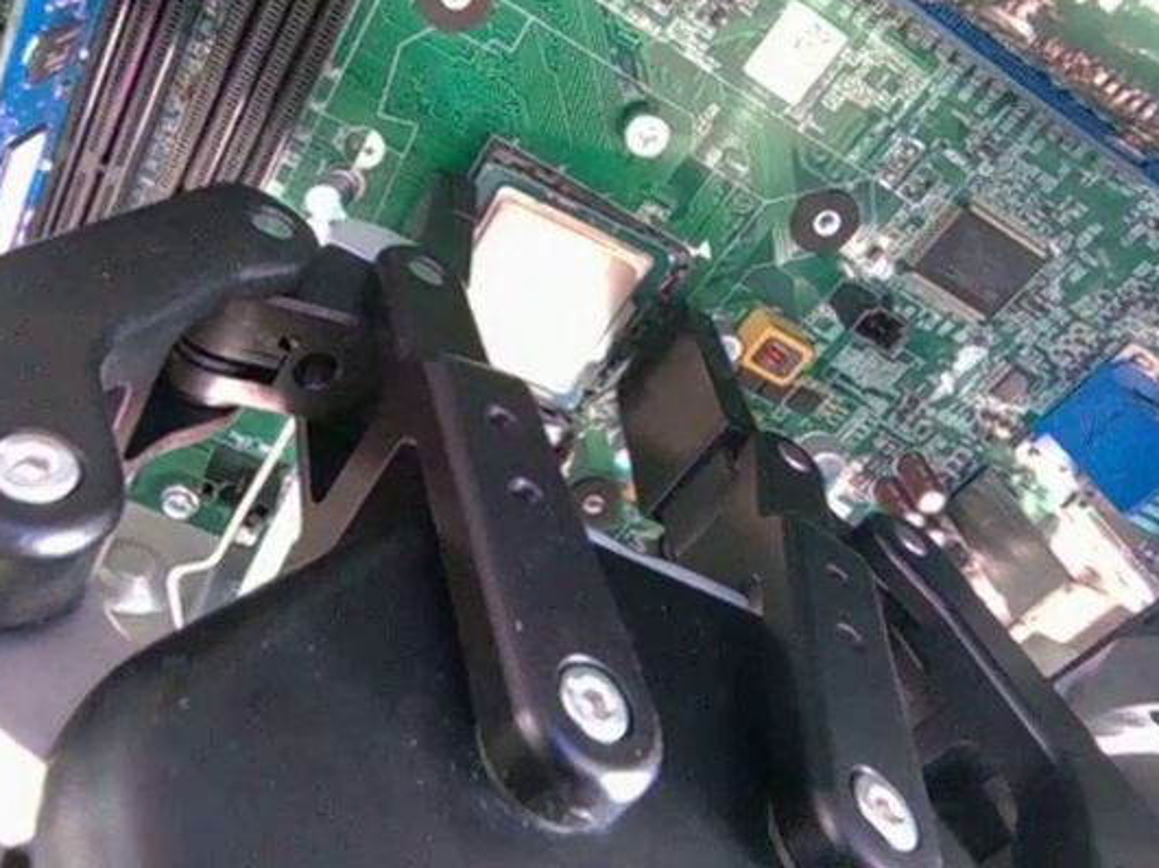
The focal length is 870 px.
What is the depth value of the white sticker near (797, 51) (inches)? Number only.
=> 5.5
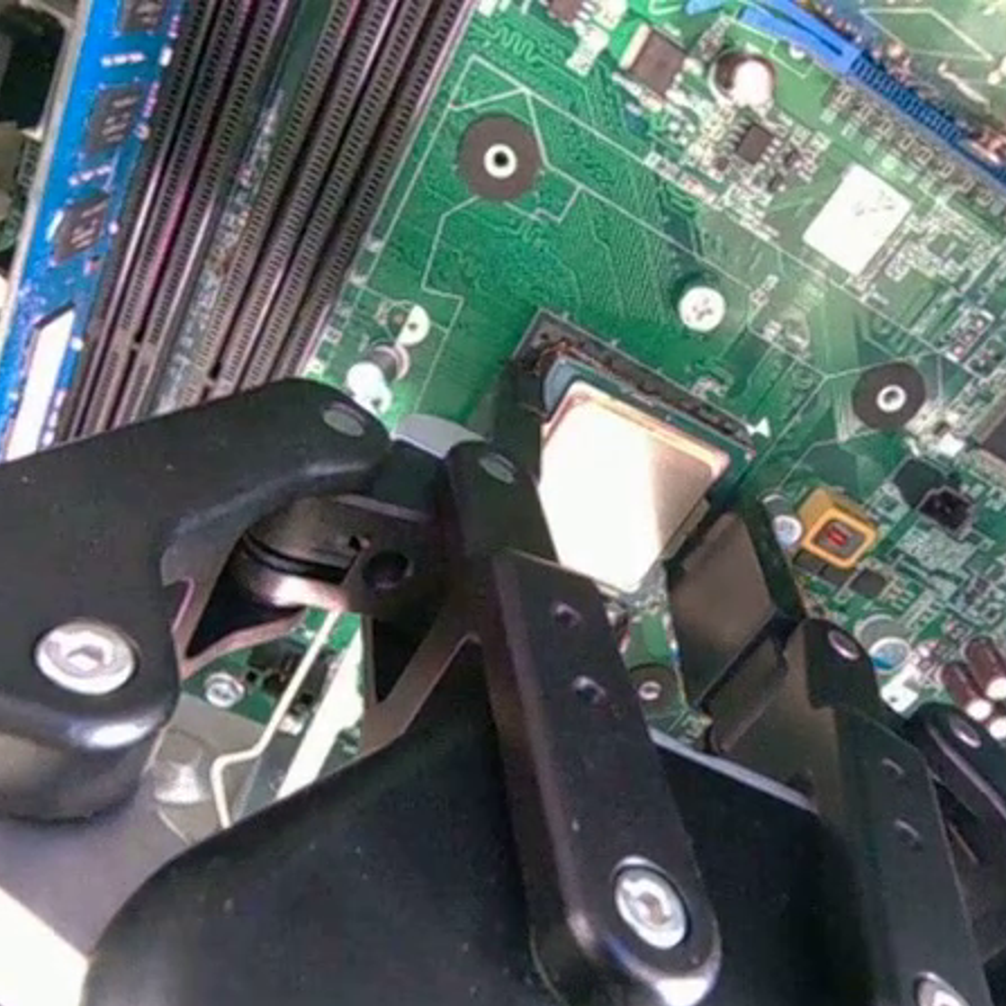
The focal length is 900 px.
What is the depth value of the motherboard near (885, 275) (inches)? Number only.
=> 5.5
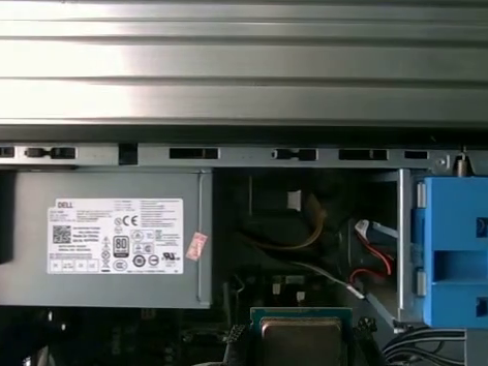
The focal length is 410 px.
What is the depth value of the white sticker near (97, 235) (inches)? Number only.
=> 9.1
